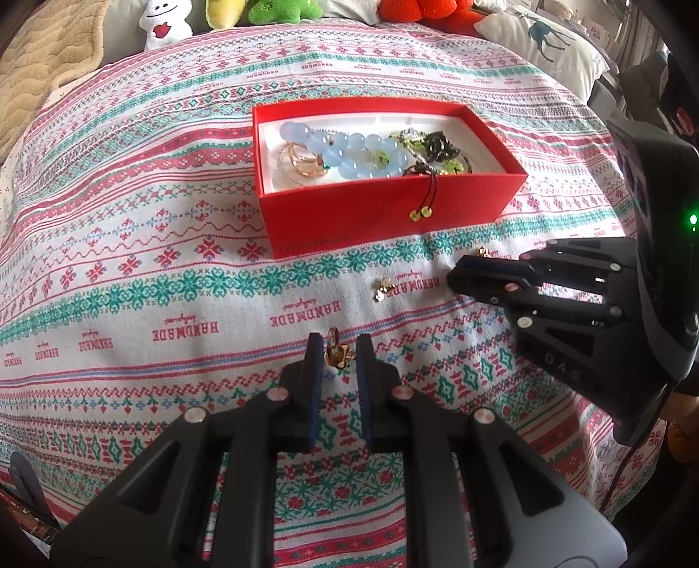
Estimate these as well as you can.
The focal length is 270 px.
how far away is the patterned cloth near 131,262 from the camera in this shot 13.4 centimetres
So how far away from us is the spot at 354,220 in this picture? 15.0 centimetres
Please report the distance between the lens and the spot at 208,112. 20.3 centimetres
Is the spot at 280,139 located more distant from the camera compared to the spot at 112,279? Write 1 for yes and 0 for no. 1
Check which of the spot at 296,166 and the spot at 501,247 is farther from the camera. the spot at 501,247
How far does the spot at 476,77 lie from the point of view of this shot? 32.0 centimetres
